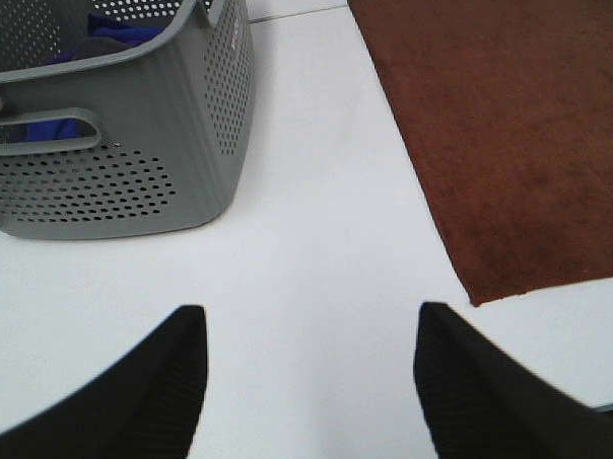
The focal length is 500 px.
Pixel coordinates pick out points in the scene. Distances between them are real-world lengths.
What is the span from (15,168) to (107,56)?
0.137 meters

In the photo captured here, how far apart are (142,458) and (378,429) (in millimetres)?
294

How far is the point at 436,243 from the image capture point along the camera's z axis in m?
0.431

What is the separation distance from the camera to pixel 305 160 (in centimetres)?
50.9

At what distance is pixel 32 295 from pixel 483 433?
0.449 m

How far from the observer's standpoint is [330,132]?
53.0 centimetres

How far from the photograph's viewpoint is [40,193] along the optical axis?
41.0 centimetres

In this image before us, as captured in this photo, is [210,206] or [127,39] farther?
[127,39]

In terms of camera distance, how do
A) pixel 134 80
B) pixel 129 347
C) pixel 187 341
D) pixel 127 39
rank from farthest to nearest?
pixel 127 39, pixel 129 347, pixel 134 80, pixel 187 341

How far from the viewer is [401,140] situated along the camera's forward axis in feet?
1.677

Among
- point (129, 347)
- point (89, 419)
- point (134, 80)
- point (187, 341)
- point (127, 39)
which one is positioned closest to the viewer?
point (89, 419)

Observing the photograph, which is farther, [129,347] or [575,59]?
[575,59]

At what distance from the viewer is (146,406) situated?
0.081m

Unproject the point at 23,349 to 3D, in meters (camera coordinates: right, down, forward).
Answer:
(-0.227, 0.096, 0.413)

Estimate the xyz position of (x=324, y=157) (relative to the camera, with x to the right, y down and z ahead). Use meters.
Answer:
(0.018, -0.074, 0.508)

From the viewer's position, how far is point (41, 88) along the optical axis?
321 millimetres

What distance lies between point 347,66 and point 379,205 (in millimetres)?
221

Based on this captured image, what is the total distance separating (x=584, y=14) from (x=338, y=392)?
21.64 inches

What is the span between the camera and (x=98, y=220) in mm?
441

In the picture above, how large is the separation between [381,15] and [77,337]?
0.523 m

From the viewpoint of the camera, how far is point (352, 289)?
0.412m

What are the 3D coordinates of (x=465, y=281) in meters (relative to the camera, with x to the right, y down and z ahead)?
(0.127, 0.041, 0.404)

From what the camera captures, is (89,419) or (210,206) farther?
(210,206)
